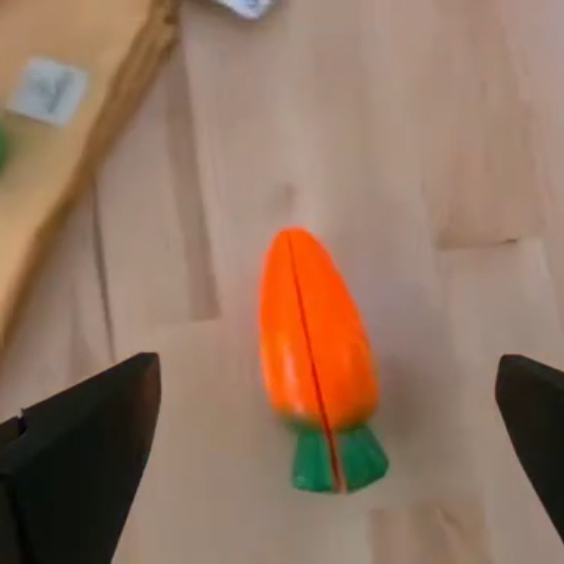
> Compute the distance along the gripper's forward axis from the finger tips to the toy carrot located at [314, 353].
Projected onto the approach axis, the distance from the fingertips to the toy carrot located at [314, 353] comes to 2.0in.
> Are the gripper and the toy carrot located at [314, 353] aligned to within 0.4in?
No
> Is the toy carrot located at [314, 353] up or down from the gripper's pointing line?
For pointing at the toy carrot located at [314, 353], the required vertical shift in the gripper's frame is down.
